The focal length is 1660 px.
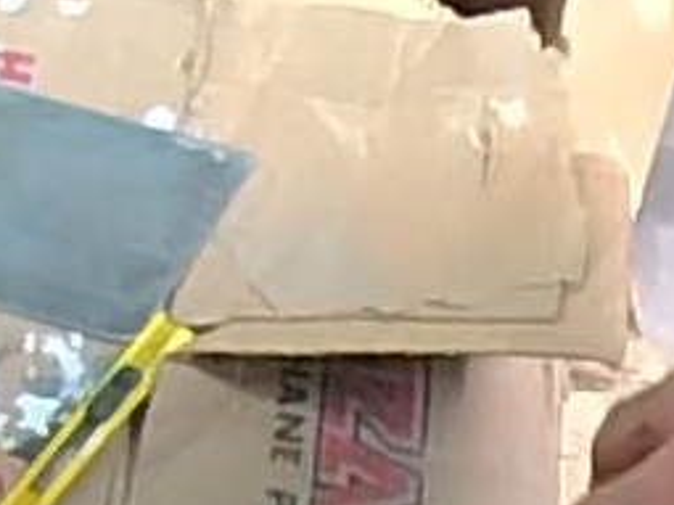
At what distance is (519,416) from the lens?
0.655 meters

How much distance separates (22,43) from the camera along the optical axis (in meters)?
0.677

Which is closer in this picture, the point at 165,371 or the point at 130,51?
the point at 165,371

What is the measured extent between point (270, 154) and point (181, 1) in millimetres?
80

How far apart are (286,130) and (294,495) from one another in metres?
0.154

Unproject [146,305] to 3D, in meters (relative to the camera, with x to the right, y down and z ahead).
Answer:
(-0.074, 0.021, 0.645)

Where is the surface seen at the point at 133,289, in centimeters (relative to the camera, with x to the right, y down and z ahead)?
(-8.0, 1.4, 64.7)

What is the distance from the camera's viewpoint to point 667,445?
431mm

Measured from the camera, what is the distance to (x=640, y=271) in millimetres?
1409

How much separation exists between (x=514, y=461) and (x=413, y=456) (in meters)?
0.039

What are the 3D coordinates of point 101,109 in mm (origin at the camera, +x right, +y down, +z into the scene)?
(-96, -59, 676)

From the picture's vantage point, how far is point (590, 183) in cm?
67.4

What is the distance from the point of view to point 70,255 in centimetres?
64.8

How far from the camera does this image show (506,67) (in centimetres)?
69.6

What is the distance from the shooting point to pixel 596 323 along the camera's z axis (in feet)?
2.024

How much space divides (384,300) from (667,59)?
49.7cm

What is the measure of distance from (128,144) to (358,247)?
0.345 feet

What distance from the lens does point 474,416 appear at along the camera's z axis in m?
0.654

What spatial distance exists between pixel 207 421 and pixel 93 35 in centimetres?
17.4

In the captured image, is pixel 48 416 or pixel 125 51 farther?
pixel 125 51

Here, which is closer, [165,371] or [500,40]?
[165,371]
